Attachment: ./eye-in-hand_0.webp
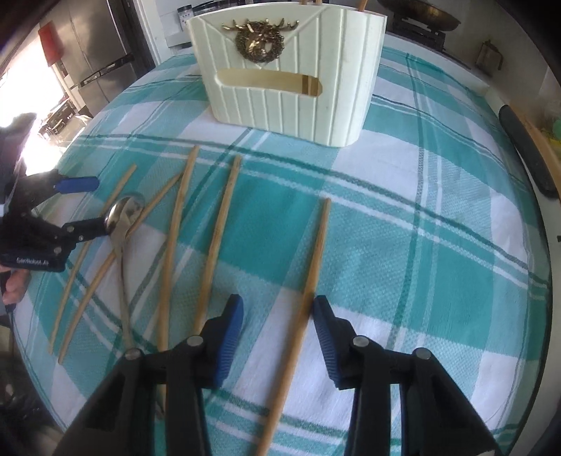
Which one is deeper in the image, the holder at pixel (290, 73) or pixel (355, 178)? Pixel (355, 178).
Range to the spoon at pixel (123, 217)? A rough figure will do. 15 centimeters.
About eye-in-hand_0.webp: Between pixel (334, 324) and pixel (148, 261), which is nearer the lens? Pixel (334, 324).
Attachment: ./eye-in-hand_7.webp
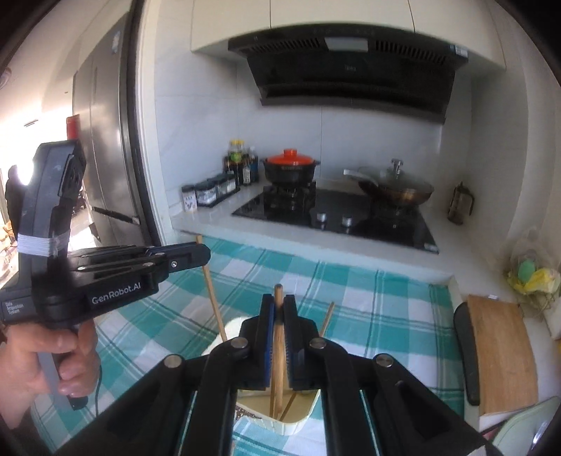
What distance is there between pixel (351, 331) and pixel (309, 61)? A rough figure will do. 96 centimeters.
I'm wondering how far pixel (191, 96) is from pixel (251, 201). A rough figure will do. 56 centimeters.
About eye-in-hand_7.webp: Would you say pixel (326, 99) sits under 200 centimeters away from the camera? Yes.
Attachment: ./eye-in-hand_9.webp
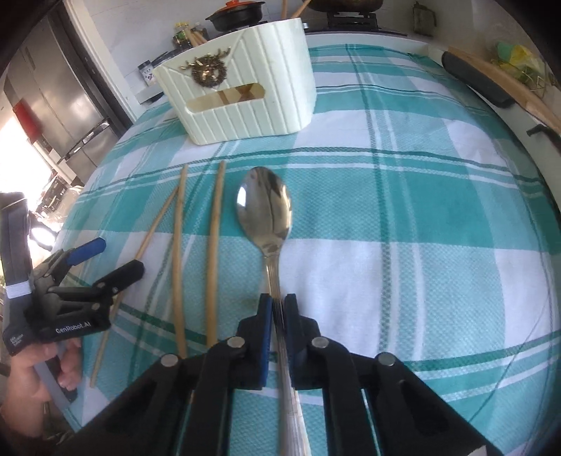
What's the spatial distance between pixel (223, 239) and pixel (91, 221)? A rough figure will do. 27 centimeters.
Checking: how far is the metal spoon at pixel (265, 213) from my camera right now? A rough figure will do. 16 centimeters.
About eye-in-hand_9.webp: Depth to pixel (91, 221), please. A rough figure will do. 25 centimeters.
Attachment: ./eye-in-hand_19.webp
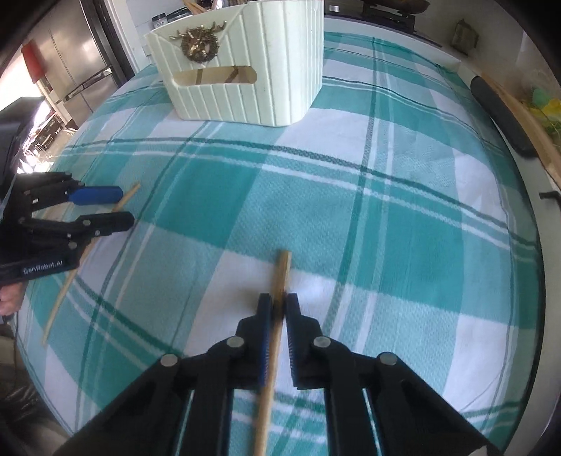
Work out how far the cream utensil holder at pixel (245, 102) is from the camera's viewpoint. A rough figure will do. 17 centimeters.
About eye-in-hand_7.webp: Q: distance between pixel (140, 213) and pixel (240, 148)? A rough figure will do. 62 centimeters.
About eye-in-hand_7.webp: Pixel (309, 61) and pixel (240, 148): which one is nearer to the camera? Pixel (309, 61).
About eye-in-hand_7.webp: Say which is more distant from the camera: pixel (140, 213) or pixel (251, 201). Pixel (251, 201).
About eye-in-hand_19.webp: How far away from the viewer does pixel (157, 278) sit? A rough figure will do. 14 centimeters.
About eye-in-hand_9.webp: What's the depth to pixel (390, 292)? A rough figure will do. 11 centimeters.
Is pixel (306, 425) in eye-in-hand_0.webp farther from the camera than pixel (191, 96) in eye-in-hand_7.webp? No.
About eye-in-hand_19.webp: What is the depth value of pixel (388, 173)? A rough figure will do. 15 centimeters.
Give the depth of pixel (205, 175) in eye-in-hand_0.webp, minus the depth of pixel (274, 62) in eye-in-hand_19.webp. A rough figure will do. 5 centimeters.
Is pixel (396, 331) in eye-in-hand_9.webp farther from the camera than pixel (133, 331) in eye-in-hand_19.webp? No.
